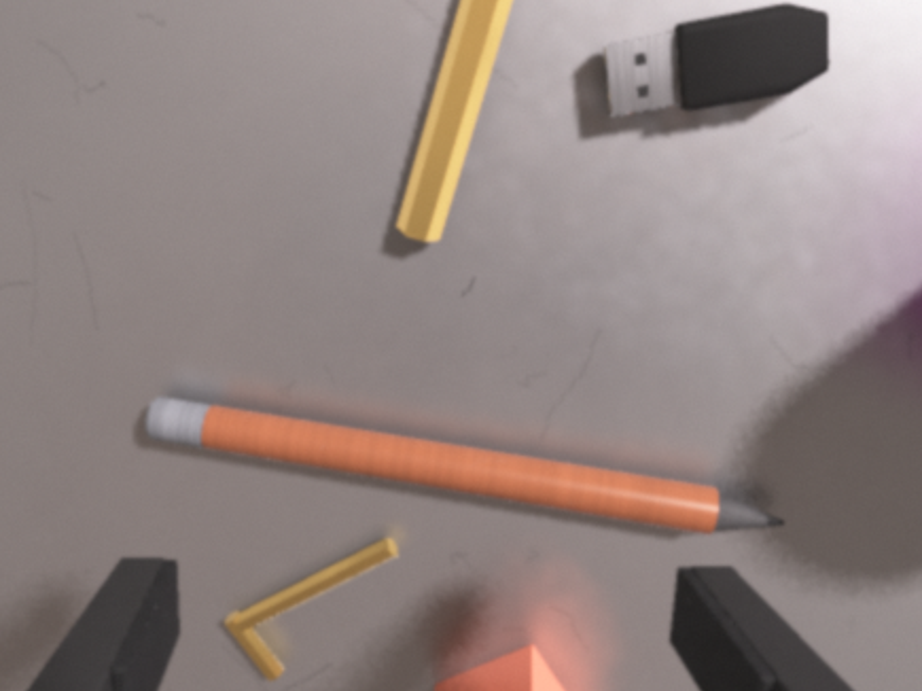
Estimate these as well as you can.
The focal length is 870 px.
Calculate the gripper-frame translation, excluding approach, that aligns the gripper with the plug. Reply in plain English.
Go 1.9 inches right and 3.1 inches up.
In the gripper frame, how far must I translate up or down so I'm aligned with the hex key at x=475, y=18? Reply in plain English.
That's 3.4 inches up, gripper frame.
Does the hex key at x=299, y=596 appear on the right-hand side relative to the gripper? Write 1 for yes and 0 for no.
0
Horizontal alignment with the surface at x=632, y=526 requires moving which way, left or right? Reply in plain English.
Easy: right.
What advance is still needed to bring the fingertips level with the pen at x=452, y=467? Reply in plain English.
1.9 inches forward.
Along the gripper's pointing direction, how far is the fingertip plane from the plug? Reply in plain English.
1.3 inches more.
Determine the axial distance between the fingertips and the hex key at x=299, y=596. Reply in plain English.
About 2.5 inches, forward only.
